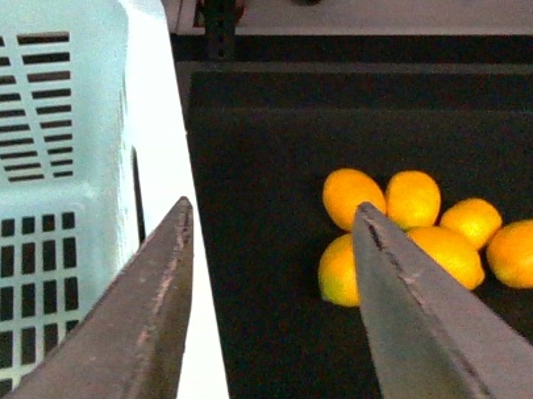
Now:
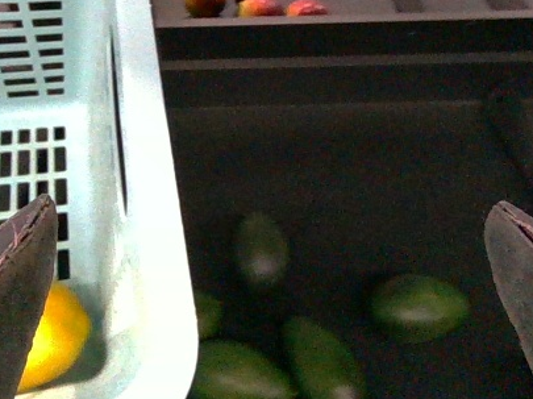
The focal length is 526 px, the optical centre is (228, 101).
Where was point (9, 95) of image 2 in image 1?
[11, 180]
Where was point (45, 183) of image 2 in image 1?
[53, 283]
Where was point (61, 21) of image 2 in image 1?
[69, 108]
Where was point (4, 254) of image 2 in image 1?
on the gripper
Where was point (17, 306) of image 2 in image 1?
on the gripper
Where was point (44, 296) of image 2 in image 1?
on the gripper
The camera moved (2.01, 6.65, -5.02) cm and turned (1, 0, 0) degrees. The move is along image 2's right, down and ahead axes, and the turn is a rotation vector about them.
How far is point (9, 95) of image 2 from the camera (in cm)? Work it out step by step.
Match in image 1: (11, 180)
Lens distortion: small
Without the rotation = (11, 180) rotated by (-1, 0, 0) degrees = (10, 189)
Shift in y = 189 - 95 = 94 px
Pixels from centre = 189 - 101 = 88 px
Depth = (focal length * move down - pixels from centre * move ahead) / shift = (526 * 6.65 - 88 * (-5.02)) / 94 = (3497.9 - (-441.76)) / 94 = 3939.66 / 94 = 41.9 cm
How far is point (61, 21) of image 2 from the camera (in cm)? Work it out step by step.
Match in image 1: (69, 108)
Lens distortion: small
Without the rotation = (69, 108) rotated by (-1, 0, 0) degrees = (69, 117)
Shift in y = 117 - 21 = 96 px
Pixels from centre = 117 - 101 = 16 px
Depth = (focal length * move down - pixels from centre * move ahead) / shift = (526 * 6.65 - 16 * (-5.02)) / 96 = (3497.9 - (-80.32)) / 96 = 3578.22 / 96 = 37.3 cm
